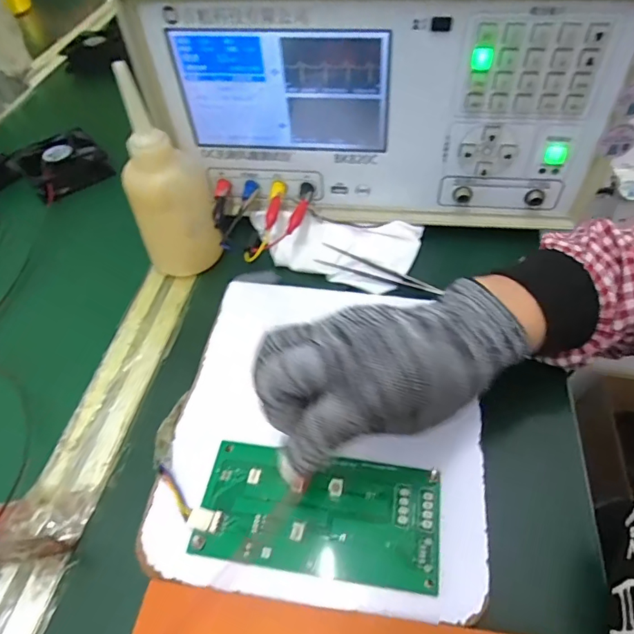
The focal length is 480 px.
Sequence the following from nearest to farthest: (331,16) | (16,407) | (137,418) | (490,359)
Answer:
(490,359)
(331,16)
(137,418)
(16,407)

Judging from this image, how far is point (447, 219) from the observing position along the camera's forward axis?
413 millimetres

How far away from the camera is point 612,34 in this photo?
290 mm

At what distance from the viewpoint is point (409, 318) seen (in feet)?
0.807

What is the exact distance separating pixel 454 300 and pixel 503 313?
0.028 metres

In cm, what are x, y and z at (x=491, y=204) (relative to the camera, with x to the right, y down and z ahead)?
(14.9, -9.6, 40.0)

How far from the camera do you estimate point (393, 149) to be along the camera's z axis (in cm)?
41.8

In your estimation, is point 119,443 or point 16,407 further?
point 16,407

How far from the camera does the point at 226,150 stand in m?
0.401

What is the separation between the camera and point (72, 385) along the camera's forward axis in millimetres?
524

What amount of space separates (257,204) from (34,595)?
1.046 feet

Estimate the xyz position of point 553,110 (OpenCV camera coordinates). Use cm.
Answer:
(16.6, -14.5, 32.6)

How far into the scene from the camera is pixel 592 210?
1.895 feet

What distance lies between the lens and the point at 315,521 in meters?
0.268

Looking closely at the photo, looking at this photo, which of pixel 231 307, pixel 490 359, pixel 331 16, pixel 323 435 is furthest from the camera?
pixel 231 307

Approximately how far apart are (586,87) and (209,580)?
383 millimetres

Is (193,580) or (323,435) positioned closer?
(323,435)

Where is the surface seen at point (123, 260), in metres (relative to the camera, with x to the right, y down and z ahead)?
(-0.218, -0.064, 0.548)

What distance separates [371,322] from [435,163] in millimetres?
244

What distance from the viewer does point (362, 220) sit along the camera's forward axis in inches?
16.75

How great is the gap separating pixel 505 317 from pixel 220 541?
0.200 metres

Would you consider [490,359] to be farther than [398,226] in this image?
No

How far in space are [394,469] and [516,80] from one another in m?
0.271
